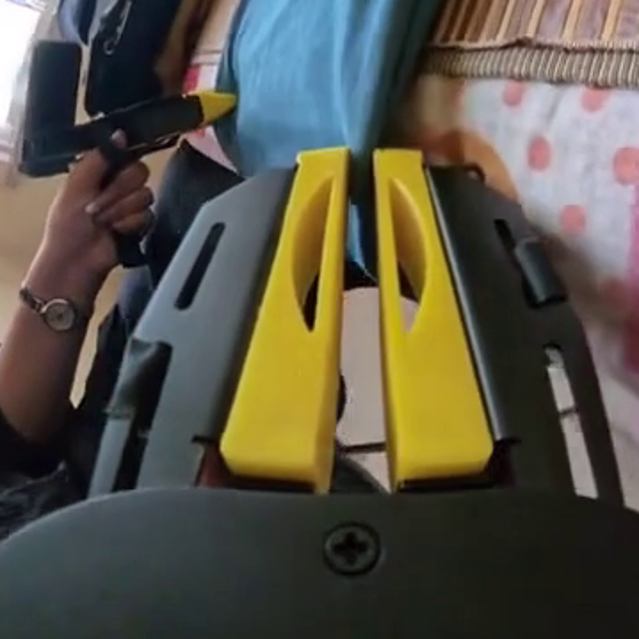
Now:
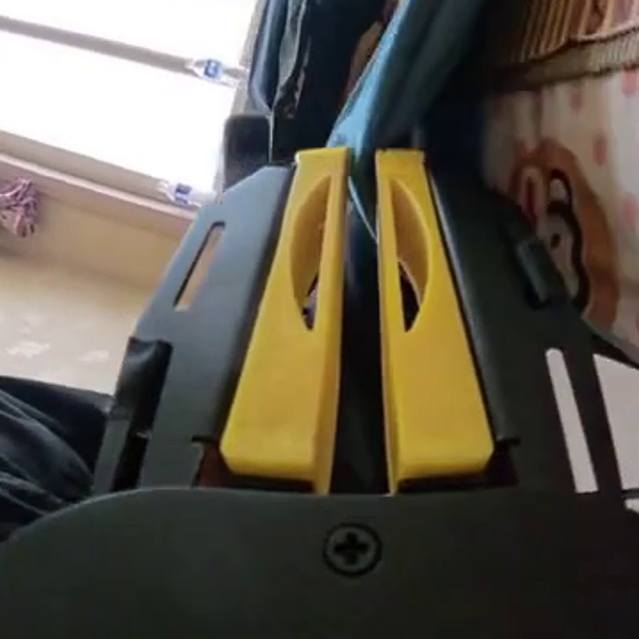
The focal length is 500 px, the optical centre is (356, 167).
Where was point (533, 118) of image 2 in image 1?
[444, 103]
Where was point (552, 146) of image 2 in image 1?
[467, 138]
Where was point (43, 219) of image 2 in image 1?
out of view
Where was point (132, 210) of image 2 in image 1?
out of view
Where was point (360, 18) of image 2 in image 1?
out of view
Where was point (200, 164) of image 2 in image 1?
out of view
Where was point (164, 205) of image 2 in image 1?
out of view
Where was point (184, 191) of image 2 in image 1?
out of view
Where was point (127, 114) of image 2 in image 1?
out of view
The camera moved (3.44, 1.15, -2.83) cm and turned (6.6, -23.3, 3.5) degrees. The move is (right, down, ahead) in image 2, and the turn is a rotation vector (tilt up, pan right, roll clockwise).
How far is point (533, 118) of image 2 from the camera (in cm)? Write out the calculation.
Match in image 1: (444, 103)
Lens distortion: small
Corrected for the turn = (444, 103) rotated by (-6.6, 23.3, -3.5) degrees = (679, 143)
Parallax in x = 679 − 533 = 146 px
Pixels from centre = 679 − 356 = 323 px
Depth = (focal length × move right − pixels from centre × move ahead) ÷ parallax = (500 × 3.44 − 323 × (-2.83)) ÷ 146 = (1720 − (-914.09)) ÷ 146 = 2634.09 ÷ 146 = 18.0 cm
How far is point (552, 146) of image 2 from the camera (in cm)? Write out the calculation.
Match in image 1: (467, 138)
Lens distortion: too large to triangulate
Estimated depth ≈ 16.3 cm
